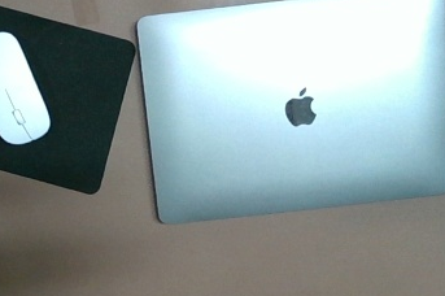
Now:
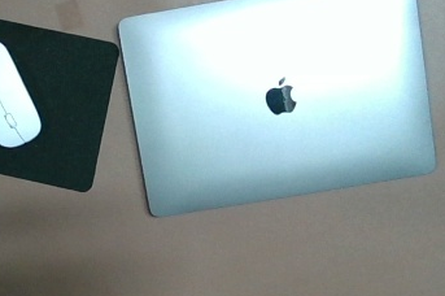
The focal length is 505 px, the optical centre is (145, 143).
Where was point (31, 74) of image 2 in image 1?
[42, 69]
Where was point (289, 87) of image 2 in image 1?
[310, 99]
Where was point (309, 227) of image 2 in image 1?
[319, 242]
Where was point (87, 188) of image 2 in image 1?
[94, 190]
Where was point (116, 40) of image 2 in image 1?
[133, 39]
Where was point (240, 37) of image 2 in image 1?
[263, 43]
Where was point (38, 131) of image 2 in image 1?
[46, 129]
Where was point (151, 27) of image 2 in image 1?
[170, 28]
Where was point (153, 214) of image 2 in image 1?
[162, 221]
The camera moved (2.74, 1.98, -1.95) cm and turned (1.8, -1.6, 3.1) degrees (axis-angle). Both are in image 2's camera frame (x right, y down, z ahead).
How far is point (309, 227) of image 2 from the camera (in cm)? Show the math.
In image 1: (319, 242)
Lens distortion: small
Corrected for the turn = (319, 242) rotated by (-1.8, 1.6, -3.1) degrees = (342, 250)
Shift in x = 342 − 309 = 33 px
Pixels from centre = 342 − 145 = 197 px
Depth = (focal length × move right − pixels from centre × move ahead) / shift = (505 × 2.74 − 197 × (-1.95)) / 33 = (1383.7 − (-384.15)) / 33 = 1767.85 / 33 = 53.6 cm
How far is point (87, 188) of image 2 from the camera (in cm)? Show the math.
In image 1: (94, 190)
Lens distortion: small
Corrected for the turn = (94, 190) rotated by (-1.8, 1.6, -3.1) degrees = (111, 208)
Shift in x = 111 − 87 = 24 px
Pixels from centre = 111 − 145 = -34 px
Depth = (focal length × move right − pixels from centre × move ahead) / shift = (505 × 2.74 − (-34) × (-1.95)) / 24 = (1383.7 − 66.3) / 24 = 1317.4 / 24 = 54.9 cm
